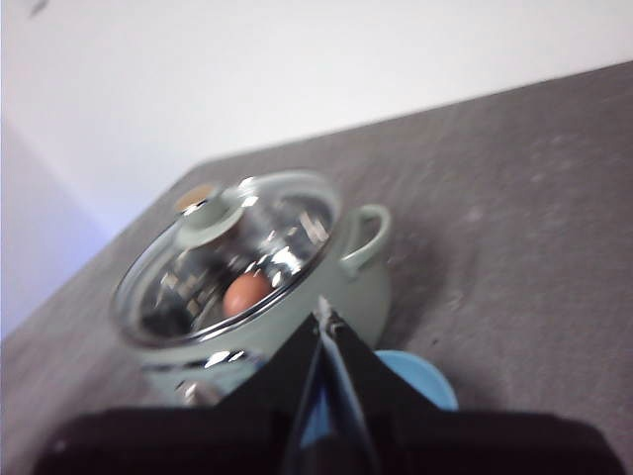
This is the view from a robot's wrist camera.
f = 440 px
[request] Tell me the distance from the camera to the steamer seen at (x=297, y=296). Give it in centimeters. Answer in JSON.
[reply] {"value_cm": 33.2}
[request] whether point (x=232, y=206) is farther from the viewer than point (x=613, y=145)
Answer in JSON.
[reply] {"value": false}
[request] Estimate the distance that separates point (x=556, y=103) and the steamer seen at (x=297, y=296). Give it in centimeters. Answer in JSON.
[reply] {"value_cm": 52.1}
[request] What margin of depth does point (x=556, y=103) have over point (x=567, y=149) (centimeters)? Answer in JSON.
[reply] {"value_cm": 9.5}
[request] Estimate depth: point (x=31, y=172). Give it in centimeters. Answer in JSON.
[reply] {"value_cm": 127.7}
